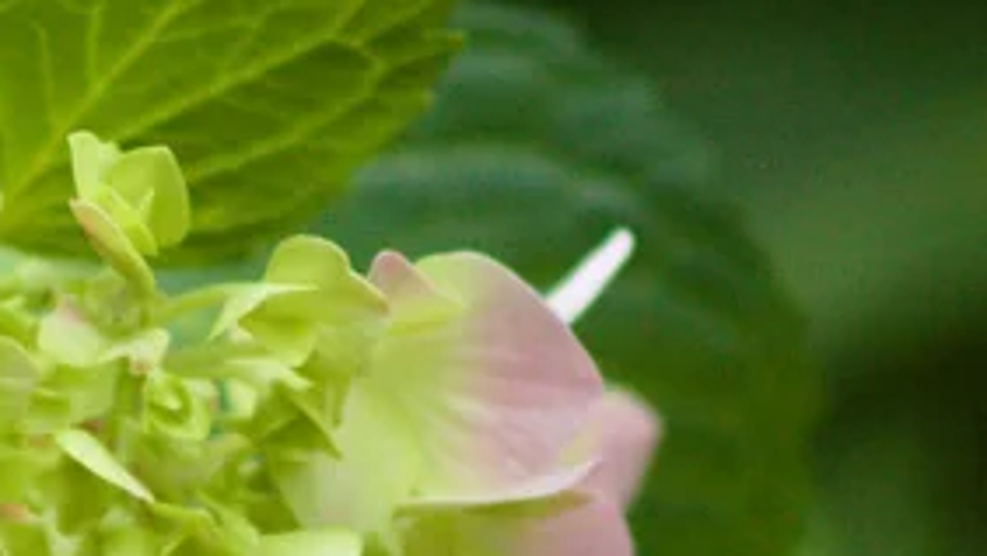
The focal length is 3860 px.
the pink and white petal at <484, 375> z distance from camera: 319 mm
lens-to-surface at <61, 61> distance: 326 mm
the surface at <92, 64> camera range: 327 mm
